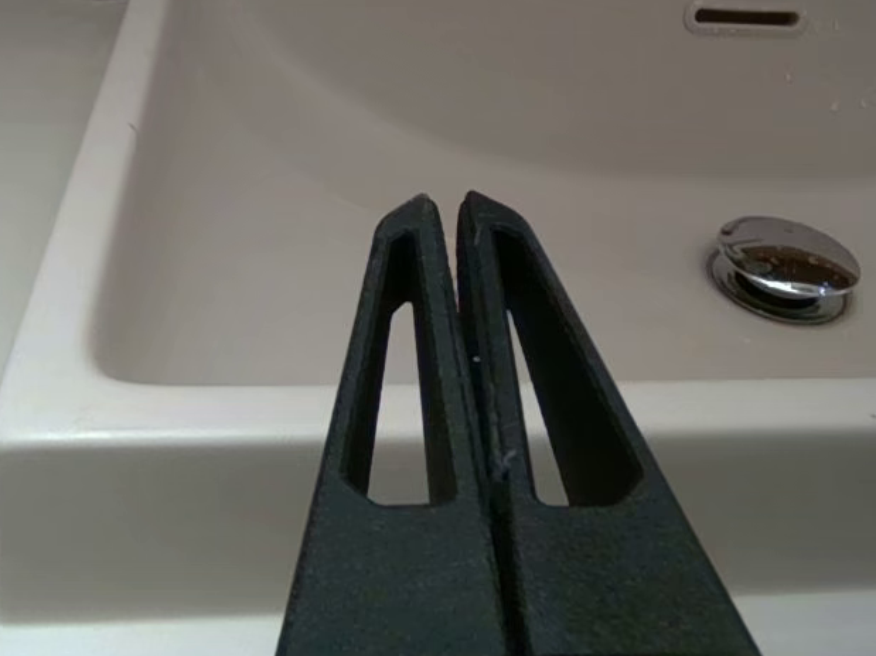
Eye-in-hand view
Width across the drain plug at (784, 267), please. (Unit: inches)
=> Around 2.5 inches.
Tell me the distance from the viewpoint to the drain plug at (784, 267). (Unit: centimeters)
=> Around 42.2 centimeters.
